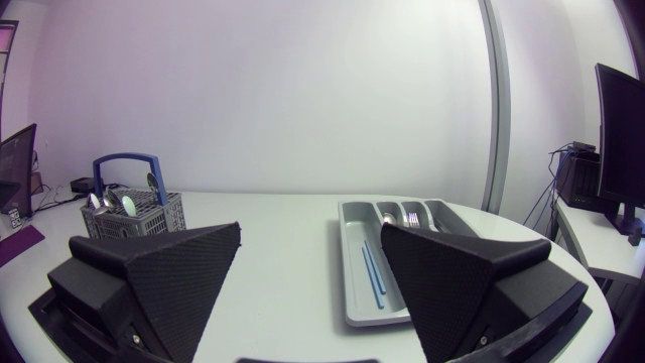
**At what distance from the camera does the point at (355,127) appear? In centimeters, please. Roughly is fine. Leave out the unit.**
77

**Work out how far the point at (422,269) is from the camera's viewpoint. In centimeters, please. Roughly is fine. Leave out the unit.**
7

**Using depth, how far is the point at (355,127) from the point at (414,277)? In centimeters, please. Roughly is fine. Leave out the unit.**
73

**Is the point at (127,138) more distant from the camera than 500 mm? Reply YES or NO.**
YES

